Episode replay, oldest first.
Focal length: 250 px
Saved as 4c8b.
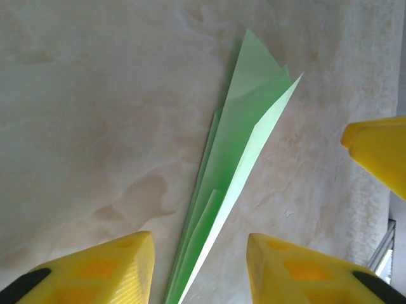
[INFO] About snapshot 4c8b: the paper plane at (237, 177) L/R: right
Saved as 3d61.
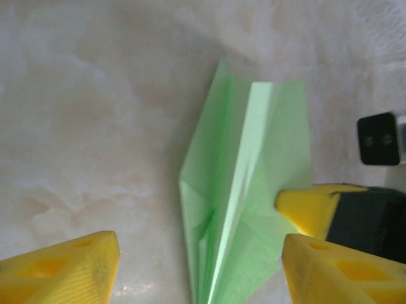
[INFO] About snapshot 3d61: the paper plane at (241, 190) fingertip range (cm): 9
